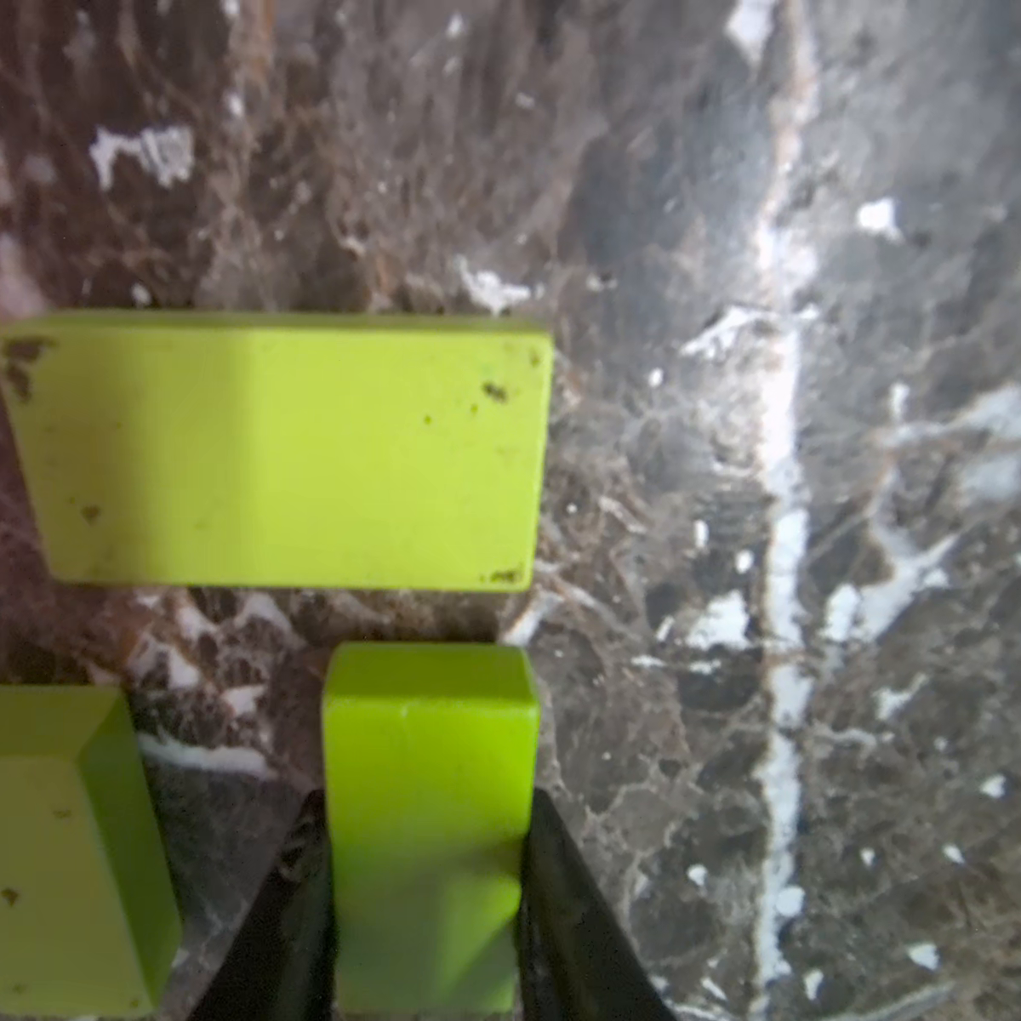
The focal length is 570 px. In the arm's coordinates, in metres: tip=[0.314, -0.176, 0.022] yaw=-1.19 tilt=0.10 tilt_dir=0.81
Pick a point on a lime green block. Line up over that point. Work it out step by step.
Lime green block: at (426, 796)
Going straight down, the gripper lands at: (430, 819)
Gap right in the picture ≈ 0.000 m
Gap up in the picture ≈ 0.018 m
Picture right, in the arm's axes = (cos(yaw), sin(yaw)) = (cos(-1.19), sin(-1.19)) = (0.372, -0.928)
Picture up, in the arm's axes = (-sin(yaw), cos(yaw)) = (0.928, 0.372)
Move = gap right × picture right + gap up × picture up = 0.000 × (0.372, -0.928) + 0.018 × (0.928, 0.372) = (0.017, 0.007) m
Goal = tip + move = (0.314, -0.176) + (0.017, 0.007) = (0.331, -0.169) m
Length of the move = √(0.017² + 0.007²) = 0.018 m
Lined up before moving (within 0.02 m)? 0.018 < 0.02, so yes
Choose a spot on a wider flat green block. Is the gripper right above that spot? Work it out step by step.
Wider flat green block: at (276, 447)
Going straight down, the gripper lands at: (430, 819)
Gap right in the picture ≈ -0.017 m
Gap up in the picture ≈ 0.063 m
Picture right, in the arm's axes = (cos(yaw), sin(yaw)) = (cos(-1.19), sin(-1.19)) = (0.372, -0.928)
Picture up, in the arm's axes = (-sin(yaw), cos(yaw)) = (0.928, 0.372)
Move = gap right × picture right + gap up × picture up = -0.017 × (0.372, -0.928) + 0.063 × (0.928, 0.372) = (0.052, 0.039) m
Goal = tip + move = (0.314, -0.176) + (0.052, 0.039) = (0.366, -0.137) m
Length of the move = √(0.052² + 0.039²) = 0.065 m
Lined up (within 0.02 m)? 0.065 ≥ 0.02, so no
